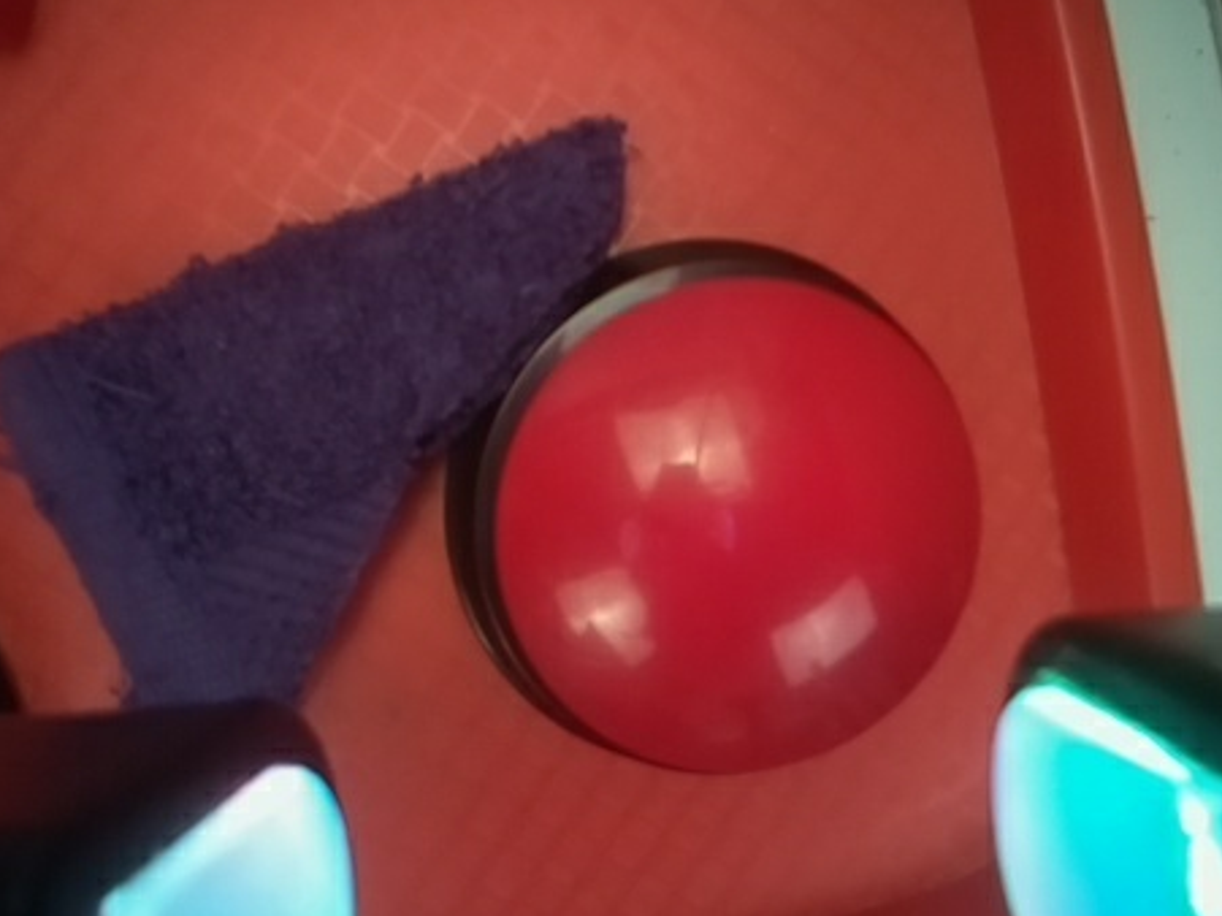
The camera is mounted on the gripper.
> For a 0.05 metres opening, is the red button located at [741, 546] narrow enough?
no
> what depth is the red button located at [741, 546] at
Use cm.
12.5 centimetres
